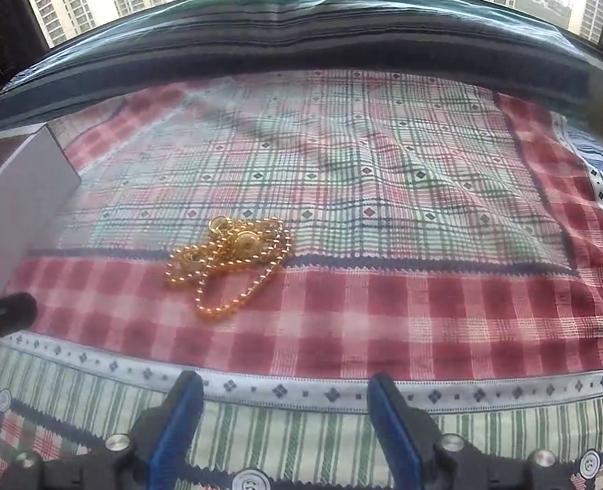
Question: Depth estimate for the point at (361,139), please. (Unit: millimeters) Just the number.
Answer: 338

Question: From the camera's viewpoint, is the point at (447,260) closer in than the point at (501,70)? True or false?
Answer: True

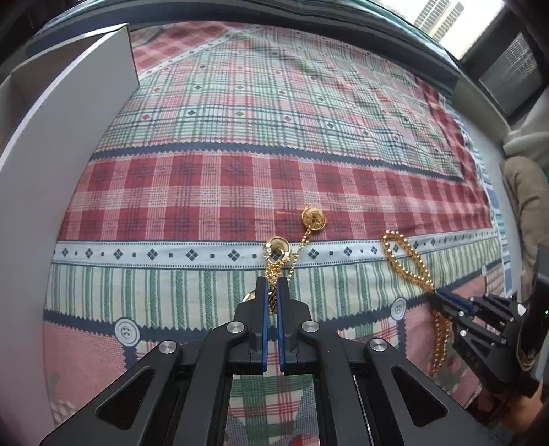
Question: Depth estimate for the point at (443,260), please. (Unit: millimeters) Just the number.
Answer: 210

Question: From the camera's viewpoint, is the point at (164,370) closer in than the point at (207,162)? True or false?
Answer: True

